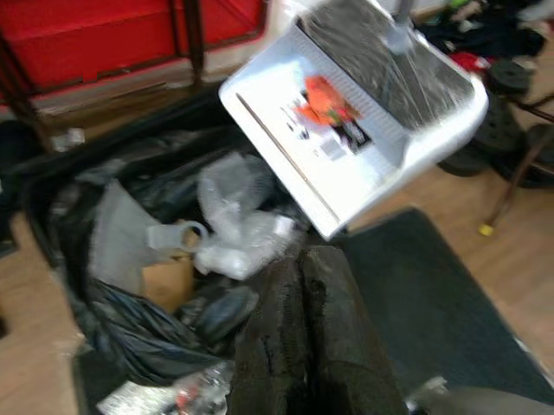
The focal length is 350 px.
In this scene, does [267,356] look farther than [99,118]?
No

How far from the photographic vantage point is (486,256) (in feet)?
3.112

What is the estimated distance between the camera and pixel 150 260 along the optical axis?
25.91 inches

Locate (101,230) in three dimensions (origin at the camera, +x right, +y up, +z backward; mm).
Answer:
(-264, -39, -520)

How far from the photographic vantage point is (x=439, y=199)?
1018mm

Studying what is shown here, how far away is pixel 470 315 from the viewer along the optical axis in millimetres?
864

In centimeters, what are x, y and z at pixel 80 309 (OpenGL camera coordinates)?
(-29.4, -15.6, -51.6)

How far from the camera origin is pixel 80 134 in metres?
0.973

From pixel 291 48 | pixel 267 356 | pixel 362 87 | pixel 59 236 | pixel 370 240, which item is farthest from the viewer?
pixel 370 240

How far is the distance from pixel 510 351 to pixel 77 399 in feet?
3.129

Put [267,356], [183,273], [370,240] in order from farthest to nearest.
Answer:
[370,240] → [183,273] → [267,356]

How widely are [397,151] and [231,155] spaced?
1.097 ft

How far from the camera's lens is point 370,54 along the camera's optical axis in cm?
40.4

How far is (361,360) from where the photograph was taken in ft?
0.198

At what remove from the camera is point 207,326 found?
1.833 ft

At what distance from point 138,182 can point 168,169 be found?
0.190 feet

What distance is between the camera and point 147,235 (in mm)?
650

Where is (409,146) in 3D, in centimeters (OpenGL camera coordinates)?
(13.3, 5.9, -36.2)

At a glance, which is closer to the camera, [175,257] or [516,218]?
[175,257]

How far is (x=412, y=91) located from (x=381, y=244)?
600mm

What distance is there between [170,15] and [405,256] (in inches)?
31.96

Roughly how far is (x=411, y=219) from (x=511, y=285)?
0.303 metres

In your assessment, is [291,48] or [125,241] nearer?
[291,48]
